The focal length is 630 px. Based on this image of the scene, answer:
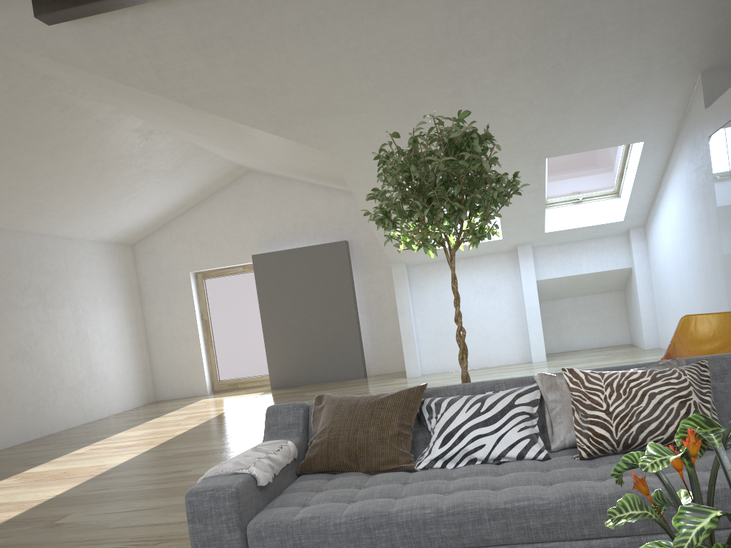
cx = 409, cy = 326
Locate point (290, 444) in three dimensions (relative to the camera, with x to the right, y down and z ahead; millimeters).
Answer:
(-514, 511, 2750)

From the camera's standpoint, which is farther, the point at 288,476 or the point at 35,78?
the point at 35,78

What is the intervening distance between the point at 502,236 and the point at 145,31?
17.1 ft

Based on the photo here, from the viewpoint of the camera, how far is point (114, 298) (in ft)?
34.1

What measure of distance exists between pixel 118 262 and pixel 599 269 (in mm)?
7751

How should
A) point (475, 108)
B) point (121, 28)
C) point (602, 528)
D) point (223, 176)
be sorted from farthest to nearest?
1. point (223, 176)
2. point (475, 108)
3. point (121, 28)
4. point (602, 528)

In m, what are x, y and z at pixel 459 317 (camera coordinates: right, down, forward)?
(0.26, -0.05, 3.31)

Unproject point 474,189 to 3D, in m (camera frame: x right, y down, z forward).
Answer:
(0.32, -0.68, 3.12)

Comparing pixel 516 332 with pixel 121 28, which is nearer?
pixel 121 28

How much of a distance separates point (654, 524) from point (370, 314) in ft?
28.5

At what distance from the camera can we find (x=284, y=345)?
34.2 feet

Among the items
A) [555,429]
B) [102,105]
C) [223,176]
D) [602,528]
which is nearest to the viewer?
[602,528]

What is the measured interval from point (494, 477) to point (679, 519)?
1.38m

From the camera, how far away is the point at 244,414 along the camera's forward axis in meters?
7.94

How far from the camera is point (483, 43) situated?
5.36 meters

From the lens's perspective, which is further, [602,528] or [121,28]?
[121,28]

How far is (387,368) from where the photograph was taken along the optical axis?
34.5 feet

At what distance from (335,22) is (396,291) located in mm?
4756

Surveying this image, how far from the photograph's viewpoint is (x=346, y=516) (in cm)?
214

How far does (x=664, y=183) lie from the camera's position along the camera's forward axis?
758 centimetres

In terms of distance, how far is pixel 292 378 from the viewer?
34.2 feet

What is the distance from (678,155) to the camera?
6.90 metres

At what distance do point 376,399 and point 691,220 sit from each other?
5.29m
